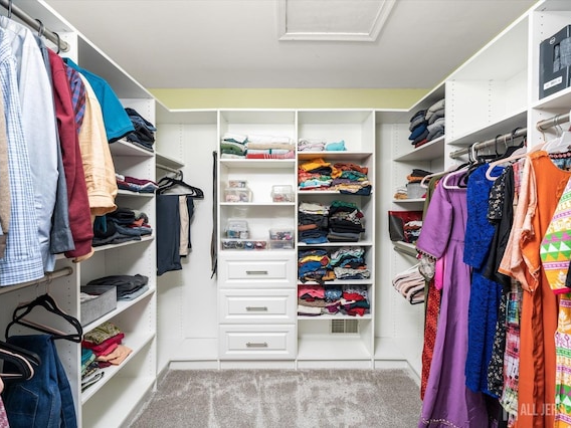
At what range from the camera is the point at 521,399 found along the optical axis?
90 centimetres

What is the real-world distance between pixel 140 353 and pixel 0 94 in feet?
6.03

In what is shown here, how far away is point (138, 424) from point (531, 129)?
246 cm

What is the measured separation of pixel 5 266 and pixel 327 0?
1.73 metres

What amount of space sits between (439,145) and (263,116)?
4.38ft

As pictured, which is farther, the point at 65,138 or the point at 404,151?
the point at 404,151

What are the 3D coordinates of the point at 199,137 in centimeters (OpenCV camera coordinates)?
(-77, -69, 251)

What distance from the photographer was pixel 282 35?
1.78 metres

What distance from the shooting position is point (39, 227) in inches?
30.3

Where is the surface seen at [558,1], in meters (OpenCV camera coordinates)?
(0.99, -0.77, 1.01)

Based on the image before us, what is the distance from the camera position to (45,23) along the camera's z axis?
1.15 metres

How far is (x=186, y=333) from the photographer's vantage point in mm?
2532

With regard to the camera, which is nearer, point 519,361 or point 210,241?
point 519,361

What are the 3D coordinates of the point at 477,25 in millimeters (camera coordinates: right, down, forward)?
(1164, -1147, 1697)

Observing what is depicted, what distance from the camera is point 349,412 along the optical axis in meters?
1.74

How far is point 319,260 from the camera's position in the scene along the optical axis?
220 centimetres

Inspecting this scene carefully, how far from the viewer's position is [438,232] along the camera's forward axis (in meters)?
1.35

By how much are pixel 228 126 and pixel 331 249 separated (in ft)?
4.61

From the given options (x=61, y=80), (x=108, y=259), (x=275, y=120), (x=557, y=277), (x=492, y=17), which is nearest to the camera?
(x=557, y=277)

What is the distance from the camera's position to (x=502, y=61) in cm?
143

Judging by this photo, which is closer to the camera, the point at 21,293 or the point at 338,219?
the point at 21,293

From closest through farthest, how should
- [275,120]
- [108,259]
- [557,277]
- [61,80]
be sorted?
1. [557,277]
2. [61,80]
3. [108,259]
4. [275,120]

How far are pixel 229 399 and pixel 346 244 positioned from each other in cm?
133
